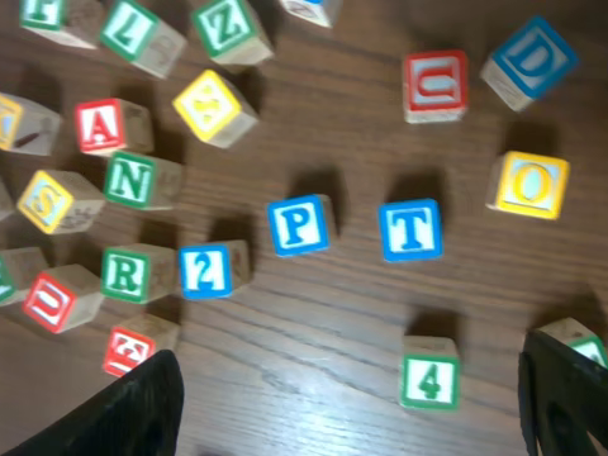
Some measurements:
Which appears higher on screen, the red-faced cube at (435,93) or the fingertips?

The red-faced cube at (435,93) is higher in the photo.

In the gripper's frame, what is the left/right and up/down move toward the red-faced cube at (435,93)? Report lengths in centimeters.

Move 4.8 cm right and 4.6 cm up.

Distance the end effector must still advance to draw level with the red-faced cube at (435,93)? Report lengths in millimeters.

Estimated 147 mm.

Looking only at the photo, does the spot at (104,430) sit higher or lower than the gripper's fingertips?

In the photo, the spot at (104,430) appears lower than the gripper's fingertips.

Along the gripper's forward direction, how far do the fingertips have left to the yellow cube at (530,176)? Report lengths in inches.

Roughly 4.9 in ahead of the tips.

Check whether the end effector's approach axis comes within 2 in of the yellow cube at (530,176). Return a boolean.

False

